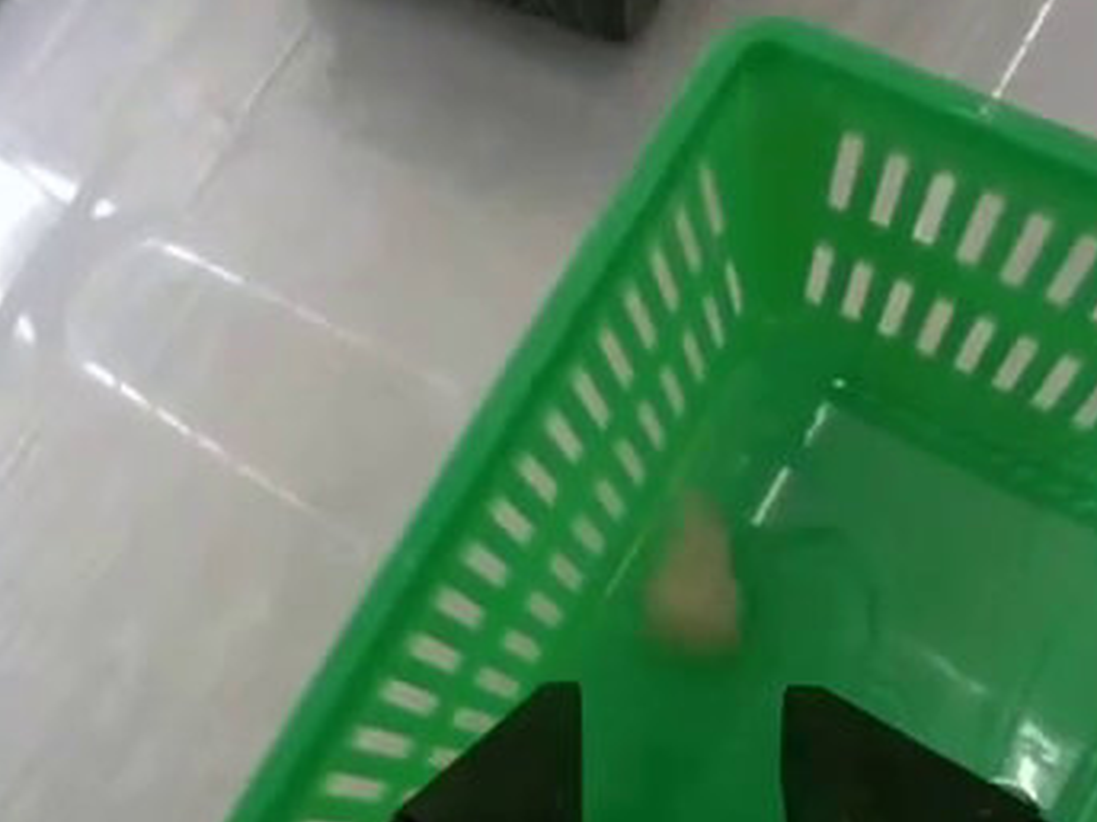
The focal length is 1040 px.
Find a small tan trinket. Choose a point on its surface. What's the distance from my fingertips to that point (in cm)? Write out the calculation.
Where the fingertips would meet: at (687, 731), depth ≈ 11.0 cm
Small tan trinket: at (692, 593), depth ≈ 17.2 cm
Ahead = object depth − fingertip depth = 17.2 − 11.0 = 6.2 cm
Right of the fingertips ≈ 0.7 cm
Down from the fingertips ≈ -1.2 cm
Total distance = √(ahead² + right² + down²) = √(6.2² + 0.7² + (-1.2)²) = 6.4 cm
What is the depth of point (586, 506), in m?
0.164
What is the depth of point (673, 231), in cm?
14.7
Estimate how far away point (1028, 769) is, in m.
0.164
